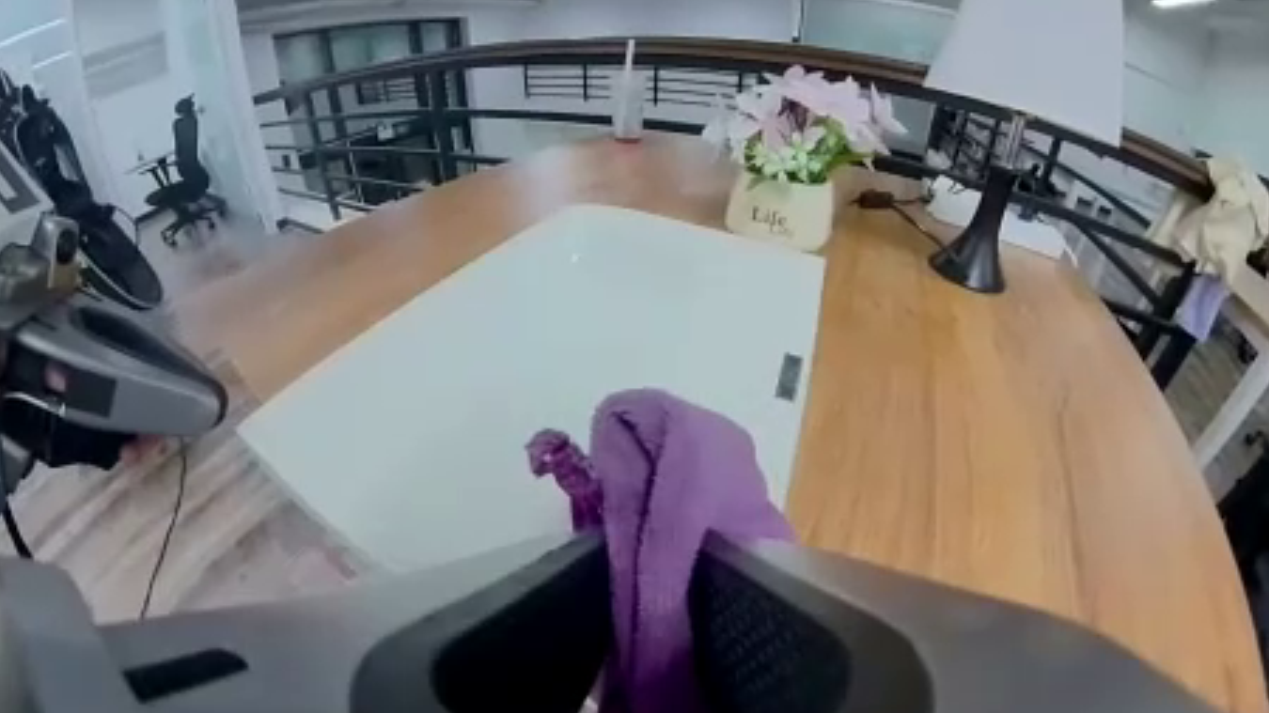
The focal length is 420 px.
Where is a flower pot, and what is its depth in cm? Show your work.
Pixel: (771, 209)
Edge pixels: (729, 206), (830, 217)
Size in pixels = √((830 − 729)² + (217 − 206)²) = 102 px
Physical size ≈ 11.5 cm
Distance from the camera = focal length × physical size ÷ size in pixels = 420 × 11.5 ÷ 102 = 47.4 cm
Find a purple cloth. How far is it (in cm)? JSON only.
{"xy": [672, 477], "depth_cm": 9.6}
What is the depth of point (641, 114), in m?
0.897
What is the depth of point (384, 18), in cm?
424.1
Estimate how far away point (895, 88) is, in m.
0.790
